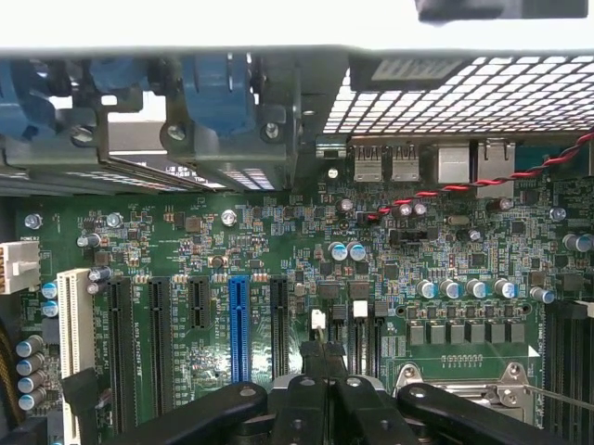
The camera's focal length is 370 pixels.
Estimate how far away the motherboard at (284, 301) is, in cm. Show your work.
Physical span ≈ 29.5 cm
Edges: (23, 322), (583, 279)
Span in pixels = √((583 − 23)² + (322 − 279)²) = 562 px
Distance = focal length × physical span / span in pixels = 370 × 29.5 / 562 = 19.4 cm
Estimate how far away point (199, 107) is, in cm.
6.7
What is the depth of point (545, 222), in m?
0.19
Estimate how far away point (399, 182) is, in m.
0.18
